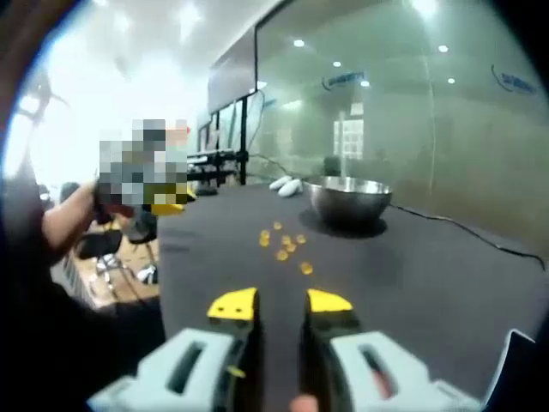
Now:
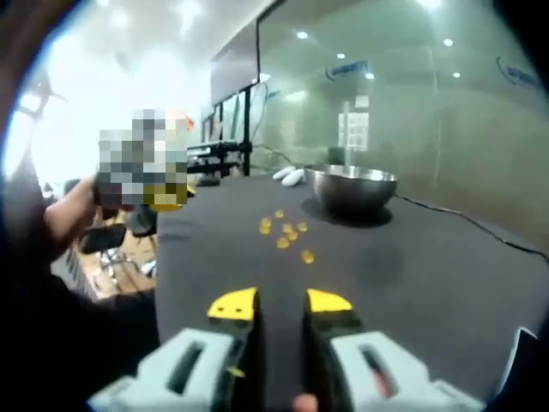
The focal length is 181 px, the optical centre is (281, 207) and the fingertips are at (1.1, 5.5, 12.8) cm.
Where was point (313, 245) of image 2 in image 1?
[311, 256]
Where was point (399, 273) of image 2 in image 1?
[396, 279]
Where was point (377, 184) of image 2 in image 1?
[371, 197]
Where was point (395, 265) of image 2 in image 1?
[392, 272]
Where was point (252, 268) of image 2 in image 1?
[252, 275]
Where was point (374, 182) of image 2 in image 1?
[369, 195]
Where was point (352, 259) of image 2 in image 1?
[350, 269]
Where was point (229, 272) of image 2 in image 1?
[230, 279]
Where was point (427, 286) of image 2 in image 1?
[422, 291]
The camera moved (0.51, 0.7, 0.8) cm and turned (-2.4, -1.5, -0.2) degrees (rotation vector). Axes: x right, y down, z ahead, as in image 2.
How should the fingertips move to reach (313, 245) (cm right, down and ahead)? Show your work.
In image 1: (311, 256)
Lens distortion: small
Corrected for the turn = (311, 256) rotated by (2.4, 1.5, 0.2) degrees = (315, 248)
Parallax in y = 248 - 245 = 3 px, too small to triangulate
Estimated depth ≈ 24.8 cm
Right of the camera = (x - centre x) · depth / focal length = (313 - 281) · 24.8 / 181 = 4.4 cm
Down from the camera = (y - centre y) · depth / focal length = (245 - 207) · 24.8 / 181 = 5.2 cm
From the fingertips = (right, down, depth) - fingertips = (4.4, 5.2, 24.8) - (1.1, 5.5, 12.8) = (3.3, -0.3, 12.0) cm
Would closing now pinch that exact spot? no
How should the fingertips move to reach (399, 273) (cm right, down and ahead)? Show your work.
In image 1: (396, 279)
Lens distortion: too large to triangulate
Estimated depth ≈ 17.4 cm
Right of the camera ≈ 14.2 cm
Down from the camera ≈ 8.0 cm
From the fingertips = (right, down, depth) - fingertips = (14.2, 8.0, 17.4) - (1.1, 5.5, 12.8) = (13.1, 2.5, 4.6) cm
Would closing now pinch that exact spot? no
